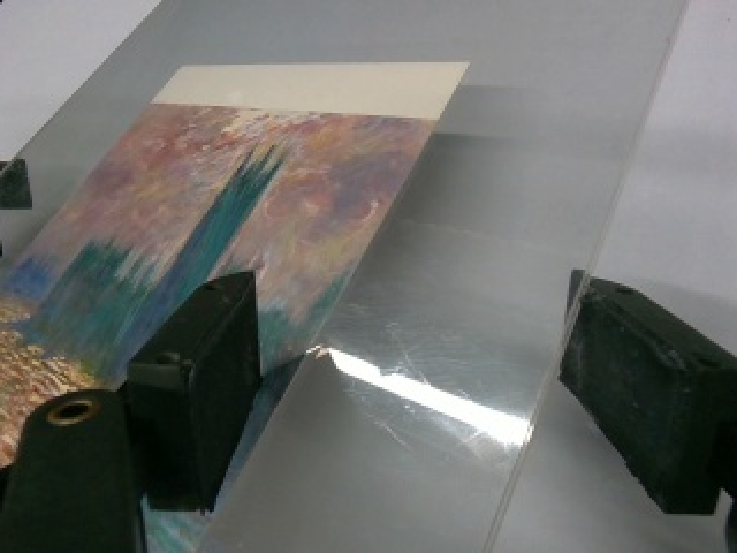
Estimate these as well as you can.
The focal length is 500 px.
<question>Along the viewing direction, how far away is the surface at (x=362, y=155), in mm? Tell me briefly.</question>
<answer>Maybe 133 millimetres.</answer>
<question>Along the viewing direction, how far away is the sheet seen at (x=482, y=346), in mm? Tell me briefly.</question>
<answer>Maybe 104 millimetres.</answer>
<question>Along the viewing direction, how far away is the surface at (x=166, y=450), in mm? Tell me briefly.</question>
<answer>Maybe 66 millimetres.</answer>
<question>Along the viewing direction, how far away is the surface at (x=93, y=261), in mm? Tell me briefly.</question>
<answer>Maybe 155 millimetres.</answer>
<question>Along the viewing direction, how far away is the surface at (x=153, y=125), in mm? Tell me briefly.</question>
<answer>Maybe 190 millimetres.</answer>
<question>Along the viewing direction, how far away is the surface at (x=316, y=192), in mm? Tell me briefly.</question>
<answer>Maybe 132 millimetres.</answer>
